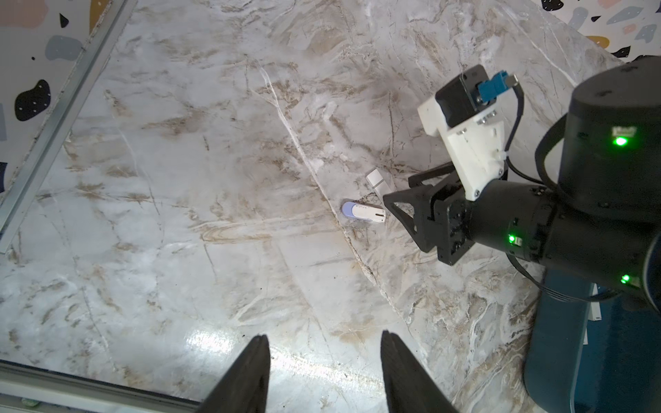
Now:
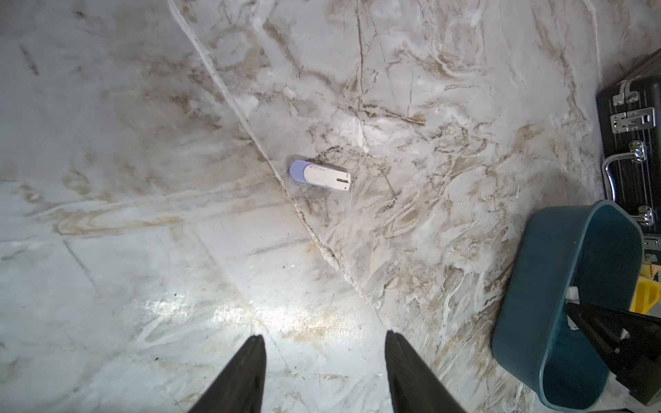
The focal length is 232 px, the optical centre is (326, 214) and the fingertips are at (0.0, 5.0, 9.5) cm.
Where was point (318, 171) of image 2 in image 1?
[361, 208]
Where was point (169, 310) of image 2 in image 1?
[255, 299]
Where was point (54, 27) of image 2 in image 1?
[220, 126]
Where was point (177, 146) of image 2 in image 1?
[273, 190]
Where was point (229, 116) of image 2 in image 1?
[305, 171]
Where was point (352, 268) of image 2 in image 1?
[387, 286]
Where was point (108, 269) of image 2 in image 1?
[224, 266]
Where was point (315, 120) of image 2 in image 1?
[360, 175]
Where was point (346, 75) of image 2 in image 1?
[382, 145]
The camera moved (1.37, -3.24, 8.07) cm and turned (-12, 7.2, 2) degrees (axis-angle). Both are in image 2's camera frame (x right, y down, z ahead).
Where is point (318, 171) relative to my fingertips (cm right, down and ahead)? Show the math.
Same point in image 1: (361, 208)
Lens distortion: small
Corrected for the turn = (361, 208) rotated by (12, -7.2, -2) degrees = (331, 158)
Shift in x = 331 - 318 = 13 px
Pixels from centre = 331 - 326 = 5 px
Depth = (focal length · move right - pixels from centre · move ahead) / shift = (232 · 1.37 - 5 · 8.07) / 13 = (317.84 - 40.35) / 13 = 277.49 / 13 = 21.3 cm
Right of the camera ≈ -0.8 cm
Down from the camera ≈ -3.7 cm
From the fingertips = (right, down, depth) - fingertips = (-0.8, -3.7, 21.3) - (0.0, 5.0, 9.5) = (-0.8, -8.7, 11.8) cm
Would closing now pinch that exact spot? no
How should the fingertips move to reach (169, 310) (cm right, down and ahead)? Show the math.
Same point in image 1: (255, 299)
Lens distortion: small
Corrected for the turn = (255, 299) rotated by (12, -7.2, -2) degrees = (229, 252)
Shift in x = 229 - 169 = 60 px
Pixels from centre = 229 - 326 = -97 px
Depth = (focal length · move right - pixels from centre · move ahead) / shift = (232 · 1.37 - (-97) · 8.07) / 60 = (317.84 - (-782.79)) / 60 = 1100.63 / 60 = 18.3 cm
Right of the camera ≈ -12.4 cm
Down from the camera ≈ 7.1 cm
From the fingertips = (right, down, depth) - fingertips = (-12.4, 7.1, 18.3) - (0.0, 5.0, 9.5) = (-12.4, 2.1, 8.8) cm
Would closing now pinch that exact spot? no
